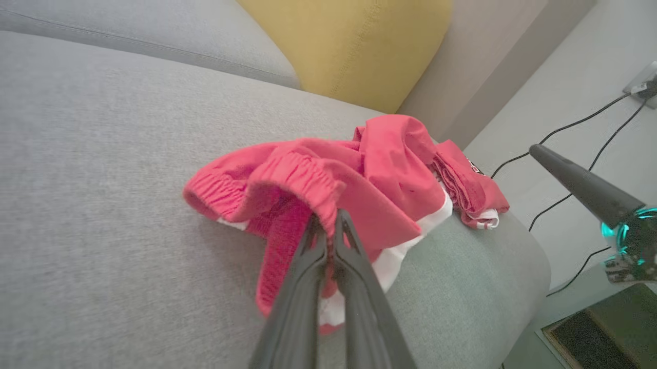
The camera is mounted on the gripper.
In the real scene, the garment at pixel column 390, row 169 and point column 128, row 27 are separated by 514 millimeters, point to point.
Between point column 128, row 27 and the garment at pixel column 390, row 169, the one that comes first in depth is the garment at pixel column 390, row 169.
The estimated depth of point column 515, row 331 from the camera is 280 millimeters.
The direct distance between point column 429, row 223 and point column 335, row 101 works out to 362 millimeters.
